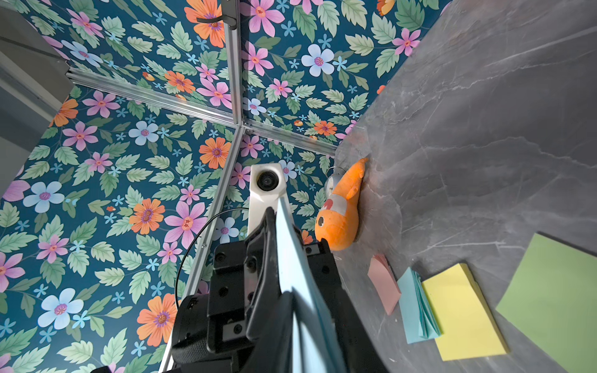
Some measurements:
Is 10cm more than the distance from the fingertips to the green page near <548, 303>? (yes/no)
No.
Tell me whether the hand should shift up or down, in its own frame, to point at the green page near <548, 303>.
Down.
